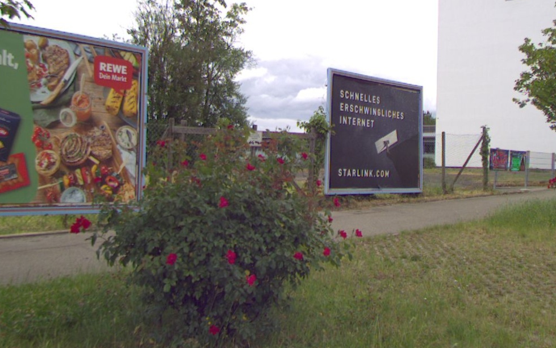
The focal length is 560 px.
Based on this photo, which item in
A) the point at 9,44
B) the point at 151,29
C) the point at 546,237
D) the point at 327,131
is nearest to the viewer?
the point at 9,44

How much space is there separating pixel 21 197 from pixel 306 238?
4.41 m

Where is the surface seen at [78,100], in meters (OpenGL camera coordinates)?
(-3.26, 1.16, -9.16)

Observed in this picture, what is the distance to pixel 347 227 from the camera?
10.1m

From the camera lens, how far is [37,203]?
875 centimetres

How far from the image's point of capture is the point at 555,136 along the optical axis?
4397cm

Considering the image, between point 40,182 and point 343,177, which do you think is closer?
point 40,182

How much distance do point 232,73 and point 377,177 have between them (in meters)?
28.1

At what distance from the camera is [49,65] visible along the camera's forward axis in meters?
8.84

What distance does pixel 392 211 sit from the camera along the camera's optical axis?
12.3m

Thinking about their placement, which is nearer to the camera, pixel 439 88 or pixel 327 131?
pixel 327 131

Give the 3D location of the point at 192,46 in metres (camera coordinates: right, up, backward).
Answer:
(-5.30, 7.67, -34.82)

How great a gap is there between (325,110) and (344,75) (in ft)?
3.52

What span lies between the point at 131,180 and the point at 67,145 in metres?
1.21

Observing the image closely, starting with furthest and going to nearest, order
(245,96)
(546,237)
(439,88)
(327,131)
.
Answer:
(439,88)
(245,96)
(327,131)
(546,237)

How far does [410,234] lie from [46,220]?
613cm

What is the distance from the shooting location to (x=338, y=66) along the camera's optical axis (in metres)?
13.0

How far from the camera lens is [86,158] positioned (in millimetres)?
9243

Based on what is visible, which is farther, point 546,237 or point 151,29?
point 151,29

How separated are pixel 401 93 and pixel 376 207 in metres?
3.31

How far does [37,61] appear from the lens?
28.7ft

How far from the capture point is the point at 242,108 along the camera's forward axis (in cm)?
3985

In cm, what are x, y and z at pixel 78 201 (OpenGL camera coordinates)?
(-326, -42, -919)
